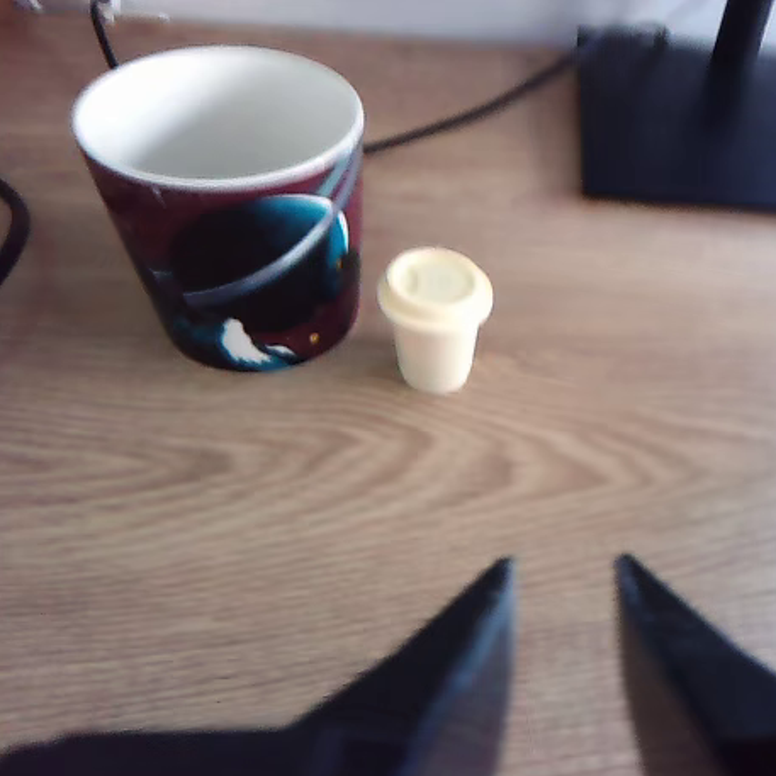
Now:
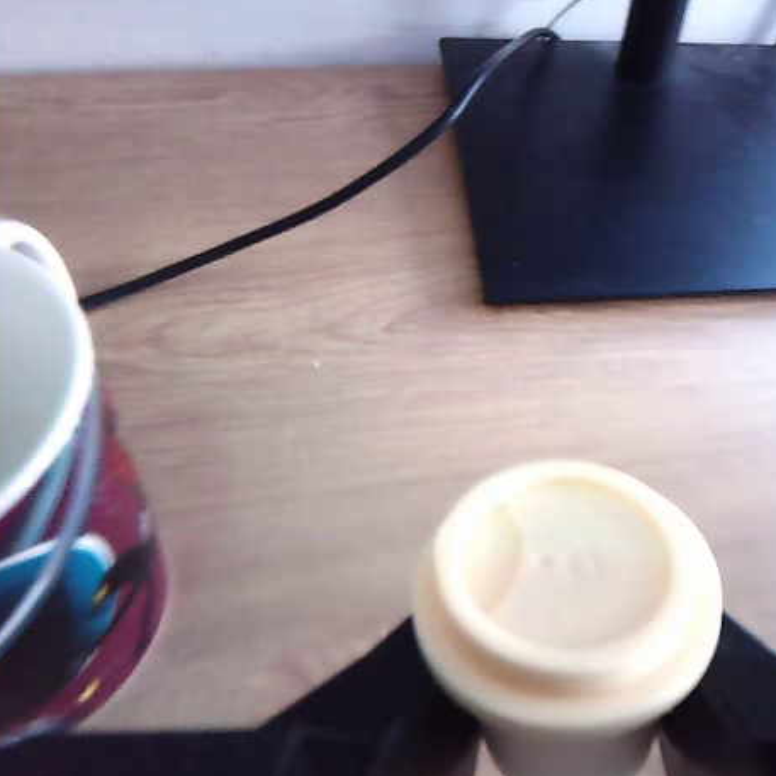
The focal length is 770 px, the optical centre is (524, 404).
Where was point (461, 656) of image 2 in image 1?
moved
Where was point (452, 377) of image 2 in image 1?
[553, 233]
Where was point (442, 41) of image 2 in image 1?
[579, 27]
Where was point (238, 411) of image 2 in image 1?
[409, 232]
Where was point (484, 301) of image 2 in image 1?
[583, 192]
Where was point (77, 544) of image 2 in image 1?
[339, 216]
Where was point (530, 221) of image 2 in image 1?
[625, 147]
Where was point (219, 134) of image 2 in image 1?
[412, 77]
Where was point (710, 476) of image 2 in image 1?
[726, 311]
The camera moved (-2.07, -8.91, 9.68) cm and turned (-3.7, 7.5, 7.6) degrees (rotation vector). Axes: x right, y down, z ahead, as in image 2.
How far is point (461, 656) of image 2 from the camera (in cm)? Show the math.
In image 1: it moved, so can't triangulate
Depth ≈ 7.9 cm
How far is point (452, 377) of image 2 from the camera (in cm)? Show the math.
In image 1: (553, 233)
Lens distortion: small
Corrected for the turn = (553, 233) rotated by (3.7, -7.5, -7.6) degrees = (425, 183)
Parallax in y = 183 − 377 = -194 px
Pixels from centre = 183 − 404 = -221 px
Depth = (focal length × move down − pixels from centre × move ahead) / parallax = (770 × (-8.91) − (-221) × 9.68) / (-194) = (-6860.7 − (-2139.28)) / (-194) = -4721.42 / (-194) = 24.3 cm
